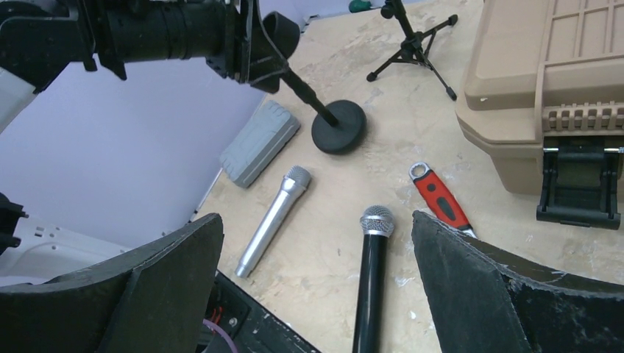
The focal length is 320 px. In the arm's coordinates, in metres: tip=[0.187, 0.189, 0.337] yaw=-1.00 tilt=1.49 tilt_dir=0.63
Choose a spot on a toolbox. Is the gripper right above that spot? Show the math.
Toolbox: pixel (540, 108)
Spot straight below the gripper: (472, 348)
Error right in the picture ~ 0.129 m
Error up in the picture ~ 0.113 m
Picture right, in the arm's axes = (cos(yaw), sin(yaw)) = (cos(-1.00), sin(-1.00)) = (0.540, -0.841)
Picture up, in the arm's axes = (-sin(yaw), cos(yaw)) = (0.841, 0.540)
Move = error right * picture right + error up * picture up = 0.129 * (0.540, -0.841) + 0.113 * (0.841, 0.540) = (0.165, -0.047) m
Target = tip + move = (0.187, 0.189) + (0.165, -0.047) = (0.352, 0.142) m
Length of the move = sqrt(0.165**2 + (-0.047)**2) = 0.172 m
Lined up (within 0.02 m)? 0.172 >= 0.02, so no
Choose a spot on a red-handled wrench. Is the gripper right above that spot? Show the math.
Red-handled wrench: pixel (438, 198)
Spot straight below the gripper: (472, 348)
Error right in the picture ~ 0.014 m (measured parallel to the ground, though from here the point appears left of the landing spot)
Error up in the picture ~ 0.186 m
Picture right, in the arm's axes = (cos(yaw), sin(yaw)) = (cos(-1.00), sin(-1.00)) = (0.540, -0.841)
Picture up, in the arm's axes = (-sin(yaw), cos(yaw)) = (0.841, 0.540)
Move = error right * picture right + error up * picture up = 0.014 * (0.540, -0.841) + 0.186 * (0.841, 0.540) = (0.164, 0.089) m
Target = tip + move = (0.187, 0.189) + (0.164, 0.089) = (0.351, 0.278) m
Length of the move = sqrt(0.164**2 + 0.089**2) = 0.187 m
Lined up (within 0.02 m)? 0.187 >= 0.02, so no
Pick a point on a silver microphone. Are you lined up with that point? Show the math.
Silver microphone: pixel (295, 182)
Spot straight below the gripper: (472, 348)
Error right in the picture ~ -0.219 m
Error up in the picture ~ 0.292 m
Picture right, in the arm's axes = (cos(yaw), sin(yaw)) = (cos(-1.00), sin(-1.00)) = (0.540, -0.841)
Picture up, in the arm's axes = (-sin(yaw), cos(yaw)) = (0.841, 0.540)
Move = error right * picture right + error up * picture up = -0.219 * (0.540, -0.841) + 0.292 * (0.841, 0.540) = (0.127, 0.342) m
Target = tip + move = (0.187, 0.189) + (0.127, 0.342) = (0.314, 0.531) m
Length of the move = sqrt(0.127**2 + 0.342**2) = 0.365 m
Lined up (within 0.02 m)? 0.365 >= 0.02, so no
